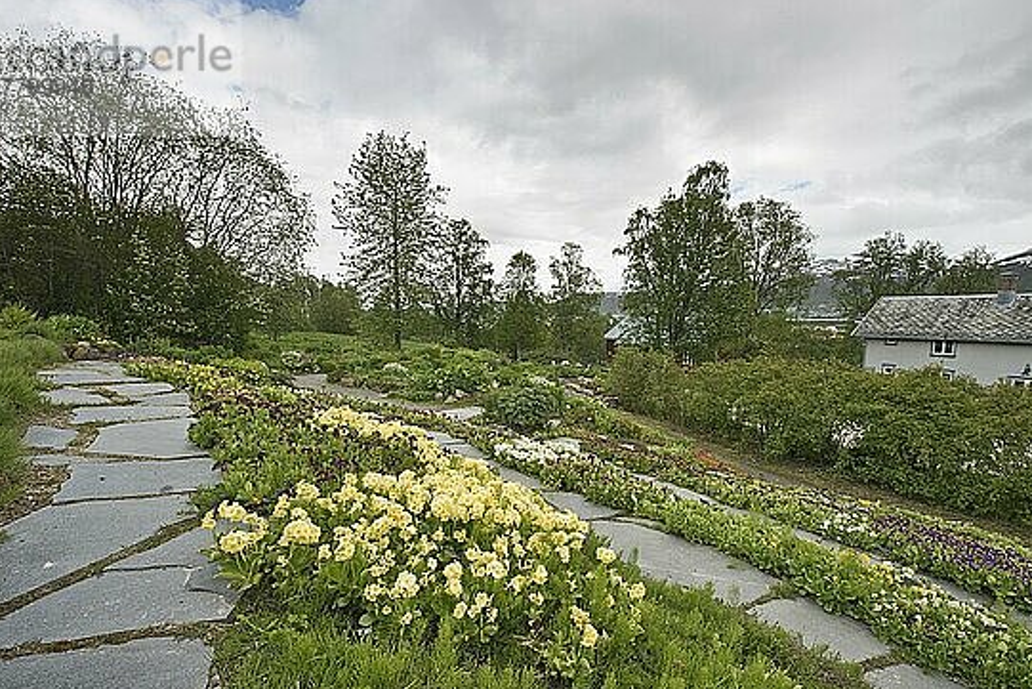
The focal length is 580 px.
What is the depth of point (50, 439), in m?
3.264
